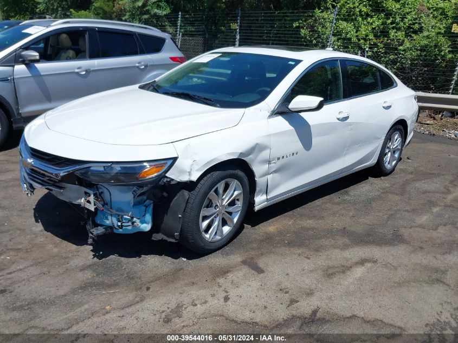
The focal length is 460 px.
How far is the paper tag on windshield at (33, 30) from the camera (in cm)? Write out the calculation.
Edges: (22, 31), (45, 27)
Real size ≈ 36.1 cm
Apparent size = sqrt((45 - 22)^2 + (31 - 27)^2) = 23 px
Depth = focal length * real size / apparent size = 460 * 36.1 / 23 = 722.0 cm
